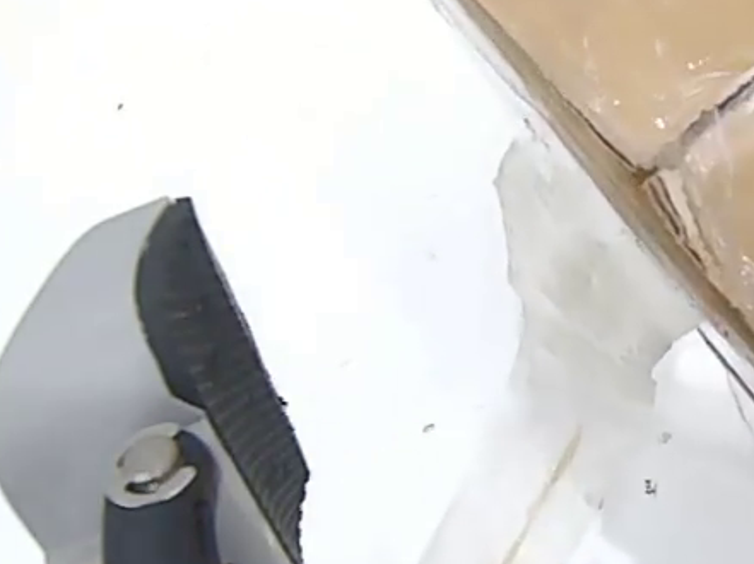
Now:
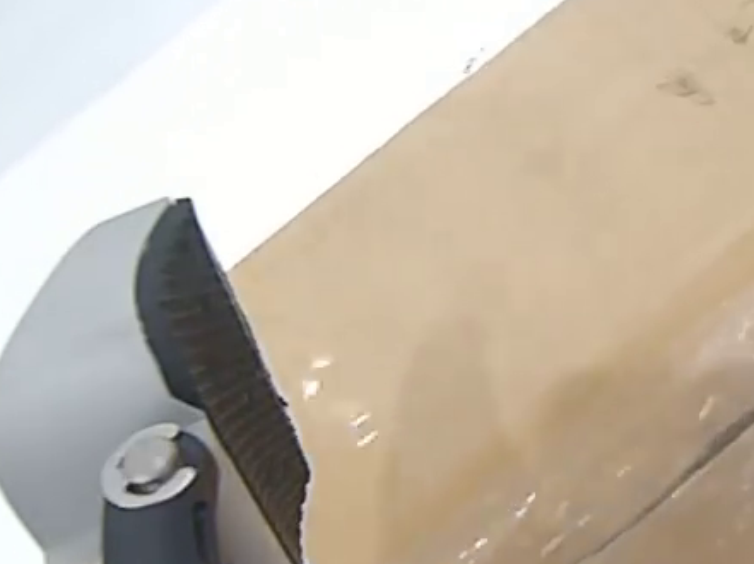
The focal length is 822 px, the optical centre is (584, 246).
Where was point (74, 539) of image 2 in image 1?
on the gripper
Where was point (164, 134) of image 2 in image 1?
out of view
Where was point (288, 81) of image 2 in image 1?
out of view
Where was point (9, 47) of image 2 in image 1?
out of view
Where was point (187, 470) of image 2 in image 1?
on the gripper
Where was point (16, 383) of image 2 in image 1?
on the gripper
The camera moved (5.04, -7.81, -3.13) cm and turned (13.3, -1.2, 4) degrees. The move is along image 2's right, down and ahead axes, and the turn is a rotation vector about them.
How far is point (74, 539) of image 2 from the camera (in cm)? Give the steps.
Same point in image 1: it moves with the camera, so can't triangulate
Estimated depth ≈ 8.1 cm
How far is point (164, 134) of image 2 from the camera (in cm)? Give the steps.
Same point in image 1: out of view, so can't triangulate
Estimated depth ≈ 44.5 cm
